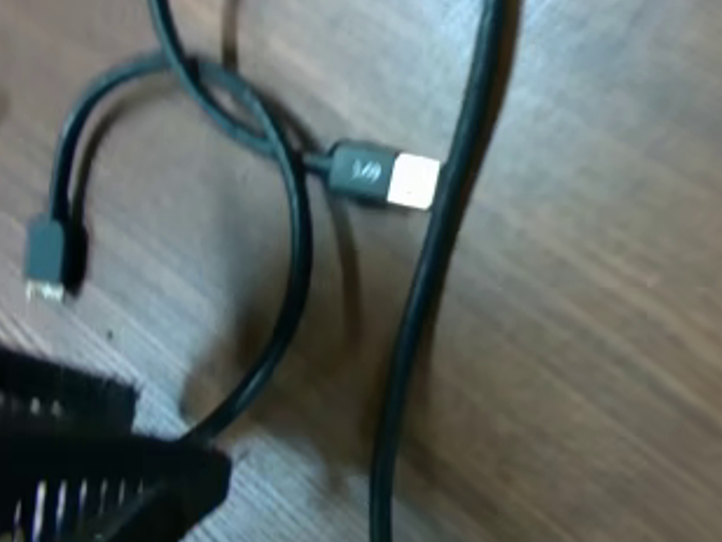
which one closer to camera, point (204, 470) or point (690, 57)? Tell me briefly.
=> Point (690, 57) is closer to the camera.
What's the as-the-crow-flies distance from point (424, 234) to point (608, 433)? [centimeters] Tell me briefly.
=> roughly 6.9 cm
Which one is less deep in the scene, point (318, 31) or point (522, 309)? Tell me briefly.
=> Point (522, 309) is closer to the camera.
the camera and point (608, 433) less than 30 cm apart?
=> Yes.
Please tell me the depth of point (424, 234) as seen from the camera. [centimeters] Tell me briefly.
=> I'd estimate 20.1 cm.
